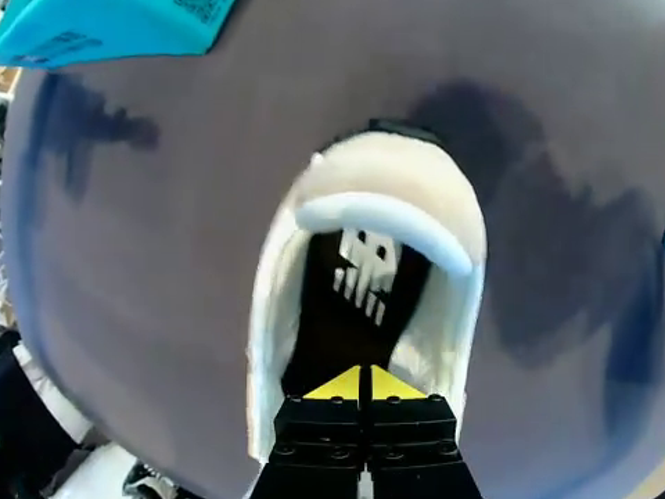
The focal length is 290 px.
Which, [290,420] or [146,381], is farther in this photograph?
[146,381]

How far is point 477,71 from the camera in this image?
140mm

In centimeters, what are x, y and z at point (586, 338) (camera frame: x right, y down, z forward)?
(21.0, 7.4, 16.6)

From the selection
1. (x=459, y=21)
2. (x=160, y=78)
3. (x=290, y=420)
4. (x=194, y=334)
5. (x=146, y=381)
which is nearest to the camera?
(x=290, y=420)

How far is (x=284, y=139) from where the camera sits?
173mm

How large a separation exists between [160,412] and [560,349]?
439mm

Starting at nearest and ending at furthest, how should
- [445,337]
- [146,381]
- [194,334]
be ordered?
[445,337] < [194,334] < [146,381]

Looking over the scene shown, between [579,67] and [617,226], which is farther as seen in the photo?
[617,226]

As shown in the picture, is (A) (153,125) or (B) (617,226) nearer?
(B) (617,226)

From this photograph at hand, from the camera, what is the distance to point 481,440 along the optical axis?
0.685 feet

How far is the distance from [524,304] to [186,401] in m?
0.334

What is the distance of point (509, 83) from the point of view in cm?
13.8

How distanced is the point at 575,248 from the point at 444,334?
0.461 ft

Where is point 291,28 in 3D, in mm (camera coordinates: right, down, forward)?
(-32, -148, 154)

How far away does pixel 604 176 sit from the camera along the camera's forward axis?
13.5cm

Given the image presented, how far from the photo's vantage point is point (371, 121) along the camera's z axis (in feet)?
0.526

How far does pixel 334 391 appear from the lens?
0.093m

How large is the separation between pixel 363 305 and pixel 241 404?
18.2cm

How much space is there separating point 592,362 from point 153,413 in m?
0.501

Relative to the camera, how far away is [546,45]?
4.80 inches

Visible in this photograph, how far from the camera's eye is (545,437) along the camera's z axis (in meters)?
0.198

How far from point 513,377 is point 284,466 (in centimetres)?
20.8

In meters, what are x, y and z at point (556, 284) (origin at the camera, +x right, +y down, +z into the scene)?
(0.159, 0.024, 0.163)
